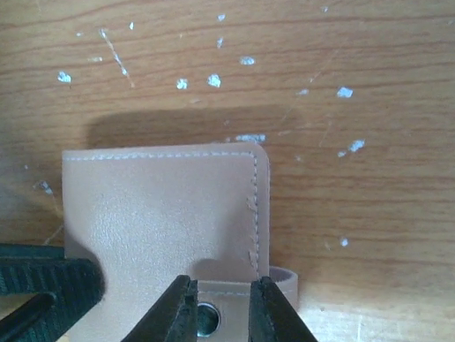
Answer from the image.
<question>To get the tool pointing straight at the leather cover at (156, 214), which way do I go and by how much? Measure in cm. Leave out the unit. Positive means right and up.</question>
<answer>[-2.3, 0.9]</answer>
<question>I need the approach-axis distance from the fingertips to the leather cover. Measure in cm. Leave out the unit.</question>
<answer>2.4</answer>
